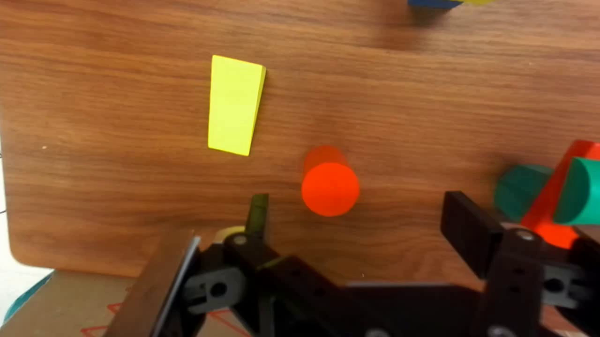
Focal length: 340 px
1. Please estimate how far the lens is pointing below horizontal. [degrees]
About 75°.
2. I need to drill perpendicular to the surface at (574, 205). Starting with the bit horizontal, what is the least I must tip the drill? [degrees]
About 0°.
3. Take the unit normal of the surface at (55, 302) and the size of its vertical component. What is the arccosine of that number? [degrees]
About 79°.
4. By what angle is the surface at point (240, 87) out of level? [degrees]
About 16°.
